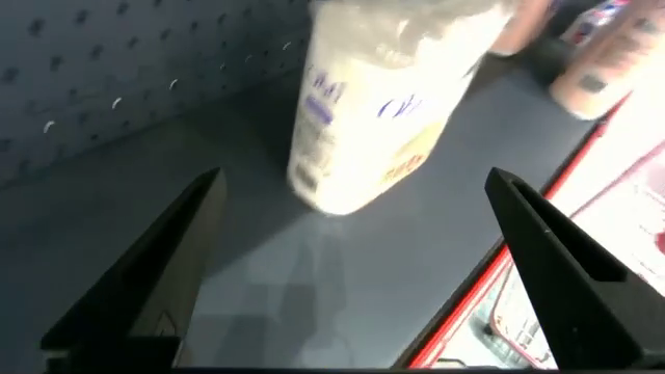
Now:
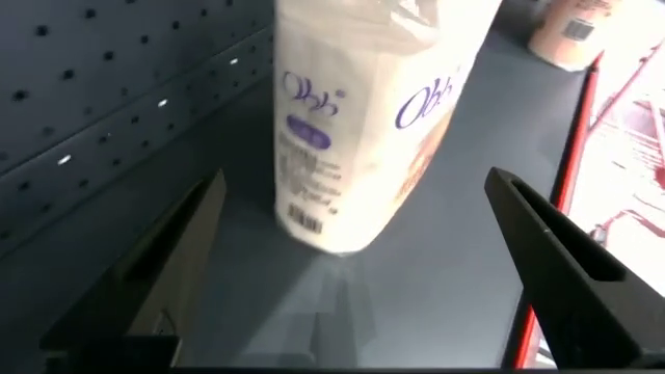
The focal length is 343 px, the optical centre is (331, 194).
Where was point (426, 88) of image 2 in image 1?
[403, 98]
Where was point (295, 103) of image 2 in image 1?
[313, 88]
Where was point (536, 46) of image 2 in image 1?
[555, 91]
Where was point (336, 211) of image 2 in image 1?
[328, 174]
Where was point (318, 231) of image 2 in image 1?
[314, 189]
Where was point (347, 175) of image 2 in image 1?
[339, 146]
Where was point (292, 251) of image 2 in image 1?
[290, 204]
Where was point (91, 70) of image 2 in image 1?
[179, 32]
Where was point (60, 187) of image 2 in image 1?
[135, 113]
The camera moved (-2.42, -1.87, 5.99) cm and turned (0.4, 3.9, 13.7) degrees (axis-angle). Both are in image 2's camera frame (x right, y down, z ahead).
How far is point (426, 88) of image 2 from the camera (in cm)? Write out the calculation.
In image 1: (403, 98)
Lens distortion: small
Without the rotation = (403, 98) rotated by (-0.4, -3.9, -13.7) degrees = (355, 90)
Shift in x = 355 - 426 = -71 px
Pixels from centre = 355 - 331 = 24 px
Depth = (focal length * move right - pixels from centre * move ahead) / shift = (343 * (-2.42) - 24 * 5.99) / (-71) = (-830.06 - 143.76) / (-71) = -973.82 / (-71) = 13.7 cm
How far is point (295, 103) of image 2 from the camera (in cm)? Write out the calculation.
In image 1: (313, 88)
Lens distortion: small
Without the rotation = (313, 88) rotated by (-0.4, -3.9, -13.7) degrees = (265, 100)
Shift in x = 265 - 295 = -30 px
Pixels from centre = 265 - 331 = -66 px
Depth = (focal length * move right - pixels from centre * move ahead) / shift = (343 * (-2.42) - (-66) * 5.99) / (-30) = (-830.06 - (-395.34)) / (-30) = -434.72 / (-30) = 14.5 cm
